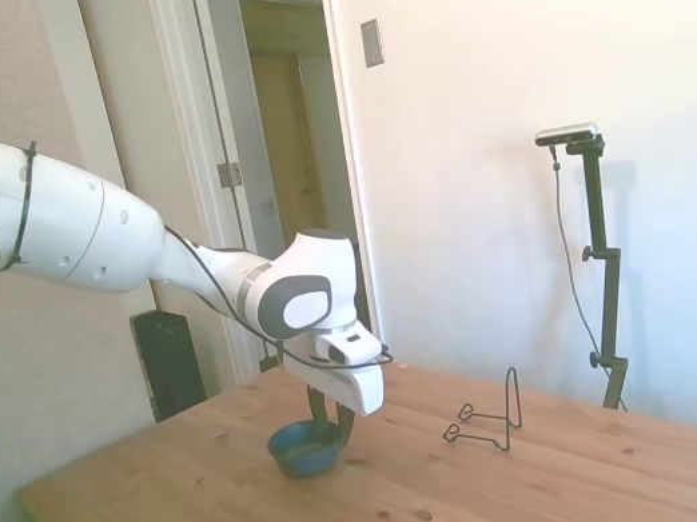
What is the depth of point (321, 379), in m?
0.80
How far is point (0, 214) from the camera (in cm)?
41.3
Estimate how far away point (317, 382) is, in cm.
80.9
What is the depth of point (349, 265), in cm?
72.4
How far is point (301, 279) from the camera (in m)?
0.66
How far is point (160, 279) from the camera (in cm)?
64.5
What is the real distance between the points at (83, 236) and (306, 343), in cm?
35.1
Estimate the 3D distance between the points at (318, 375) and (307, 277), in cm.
19.6
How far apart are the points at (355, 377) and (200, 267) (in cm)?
25.2
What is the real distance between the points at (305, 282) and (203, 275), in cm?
14.1
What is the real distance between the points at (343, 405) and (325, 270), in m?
0.22
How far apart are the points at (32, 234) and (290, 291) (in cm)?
27.8
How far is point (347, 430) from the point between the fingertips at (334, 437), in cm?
4.0
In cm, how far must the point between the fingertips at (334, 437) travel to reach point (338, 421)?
5.8
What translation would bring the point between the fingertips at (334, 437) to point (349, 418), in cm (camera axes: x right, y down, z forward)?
2.7, -4.0, -3.9
